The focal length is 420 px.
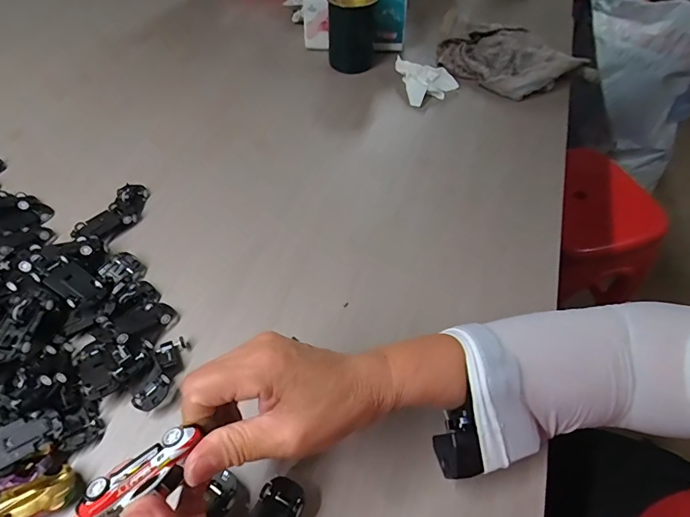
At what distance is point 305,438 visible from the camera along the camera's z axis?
0.231m

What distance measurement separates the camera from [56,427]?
1.026ft

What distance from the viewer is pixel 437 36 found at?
28.12 inches

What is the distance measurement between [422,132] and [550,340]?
1.285 feet

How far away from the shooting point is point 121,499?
0.204 m

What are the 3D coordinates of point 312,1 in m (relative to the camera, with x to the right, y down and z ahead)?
(-0.051, -0.395, 0.641)

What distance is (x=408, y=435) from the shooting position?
0.317 metres

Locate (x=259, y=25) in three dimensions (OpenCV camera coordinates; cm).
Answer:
(-15.6, -42.4, 75.7)

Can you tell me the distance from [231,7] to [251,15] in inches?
2.24

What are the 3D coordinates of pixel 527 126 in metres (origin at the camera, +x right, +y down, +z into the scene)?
(0.274, -0.199, 0.626)

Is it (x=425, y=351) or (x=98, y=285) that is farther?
(x=98, y=285)

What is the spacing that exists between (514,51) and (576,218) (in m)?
0.401

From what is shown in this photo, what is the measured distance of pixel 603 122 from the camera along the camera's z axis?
3.155 ft

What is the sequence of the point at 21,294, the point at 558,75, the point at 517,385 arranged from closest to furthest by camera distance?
the point at 517,385 < the point at 21,294 < the point at 558,75

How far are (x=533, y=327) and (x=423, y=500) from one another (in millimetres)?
152

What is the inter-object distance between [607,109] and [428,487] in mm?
985

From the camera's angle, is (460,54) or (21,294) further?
(460,54)

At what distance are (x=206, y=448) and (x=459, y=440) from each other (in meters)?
0.167

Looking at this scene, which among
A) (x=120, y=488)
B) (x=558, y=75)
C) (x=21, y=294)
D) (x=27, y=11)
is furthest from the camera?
(x=27, y=11)

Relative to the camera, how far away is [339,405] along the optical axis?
0.240 metres

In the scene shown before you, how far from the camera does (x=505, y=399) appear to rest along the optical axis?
27.9cm

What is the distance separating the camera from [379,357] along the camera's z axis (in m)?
0.279

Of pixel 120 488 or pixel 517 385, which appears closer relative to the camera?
pixel 120 488
